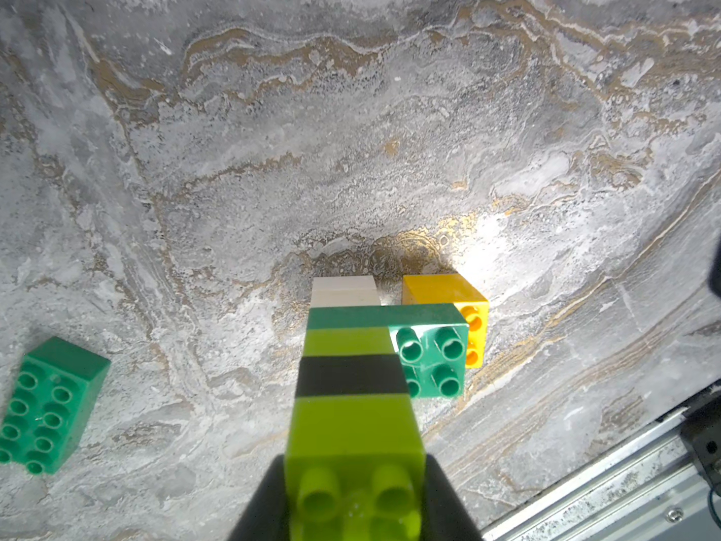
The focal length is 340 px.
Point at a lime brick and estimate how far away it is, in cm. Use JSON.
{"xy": [62, 374], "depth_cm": 16.6}
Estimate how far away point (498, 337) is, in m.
0.190
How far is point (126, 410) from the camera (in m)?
0.192
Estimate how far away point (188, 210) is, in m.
0.157
